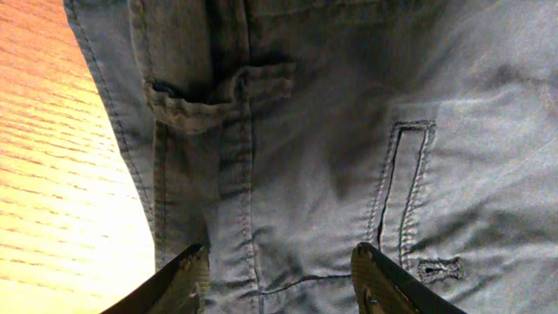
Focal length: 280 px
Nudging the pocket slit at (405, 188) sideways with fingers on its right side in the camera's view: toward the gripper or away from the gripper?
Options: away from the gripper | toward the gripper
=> toward the gripper
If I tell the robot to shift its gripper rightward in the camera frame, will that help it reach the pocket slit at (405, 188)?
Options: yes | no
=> yes
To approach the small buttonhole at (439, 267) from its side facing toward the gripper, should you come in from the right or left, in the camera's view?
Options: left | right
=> left
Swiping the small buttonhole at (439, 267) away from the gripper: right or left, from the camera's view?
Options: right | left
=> right
